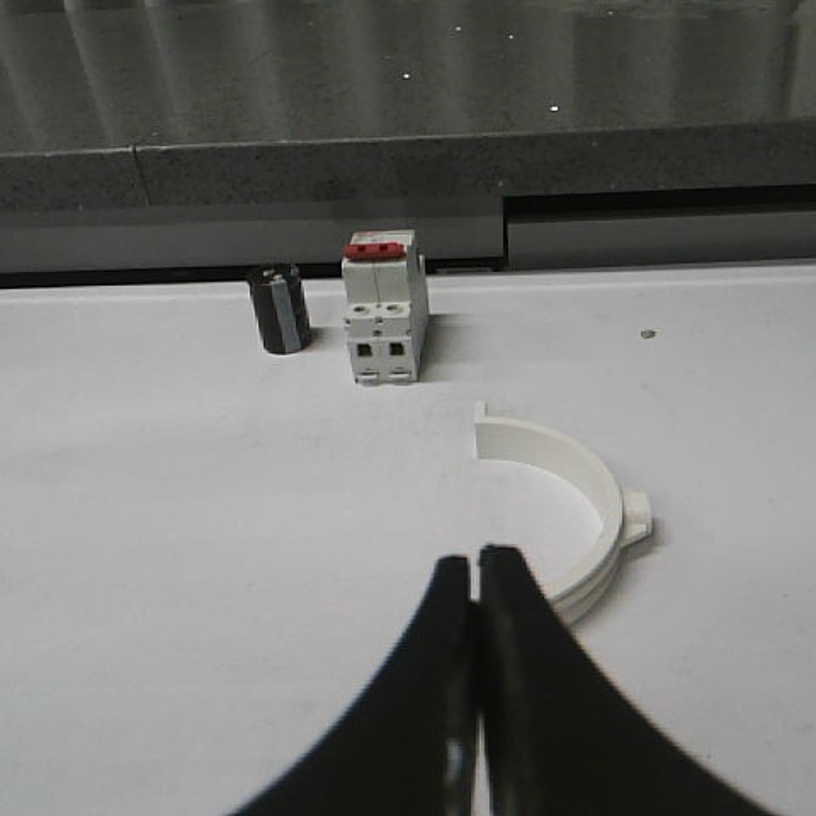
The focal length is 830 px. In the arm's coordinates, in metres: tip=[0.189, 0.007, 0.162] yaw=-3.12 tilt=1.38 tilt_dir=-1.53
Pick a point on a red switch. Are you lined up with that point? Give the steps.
Red switch: at (391, 250)
Going straight down, the gripper lands: below the picture
Offset right in the picture ≈ -0.052 m
Offset up in the picture ≈ 0.323 m
Picture right, in the arm's axes = (cos(yaw), sin(yaw)) = (cos(-3.12), sin(-3.12)) = (-1.000, -0.022)
Picture up, in the arm's axes = (-sin(yaw), cos(yaw)) = (0.022, -1.000)
Move = offset right × picture right + offset up × picture up = -0.052 × (-1.000, -0.022) + 0.323 × (0.022, -1.000) = (0.059, -0.322) m
Target = tip + move = (0.189, 0.007) + (0.059, -0.322) = (0.248, -0.315) m
Length of the move = √(0.059² + (-0.322)²) = 0.327 m
Lined up (within 0.02 m)? 0.327 ≥ 0.02, so no
